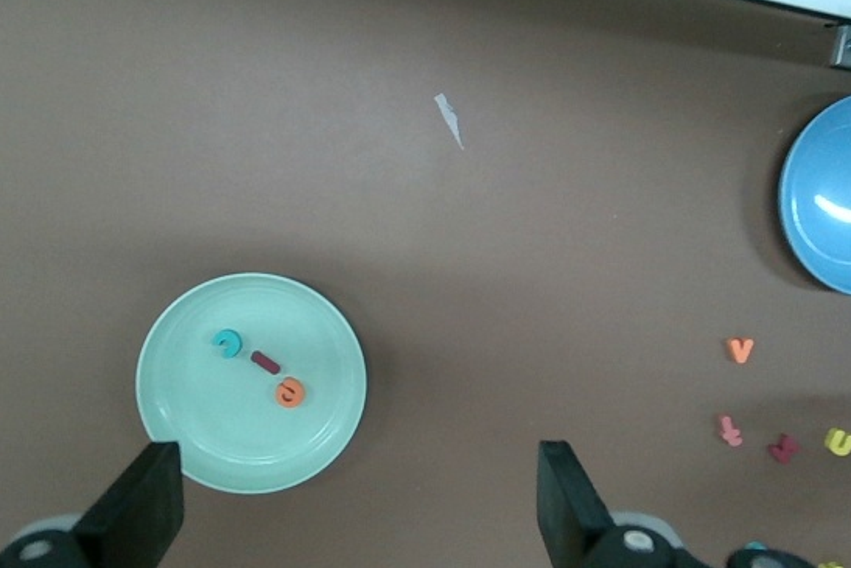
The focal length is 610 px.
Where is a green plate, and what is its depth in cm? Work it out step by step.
Pixel: (206, 399)
Opposite edges: (137, 383), (366, 383)
Span in the image = 366 - 137 = 229 px
True span ~ 19.7 cm
Depth = focal length * true span / span in the image = 610 * 19.7 / 229 = 52.5 cm
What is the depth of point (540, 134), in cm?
56.0
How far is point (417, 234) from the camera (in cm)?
55.5
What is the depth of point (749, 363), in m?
0.59
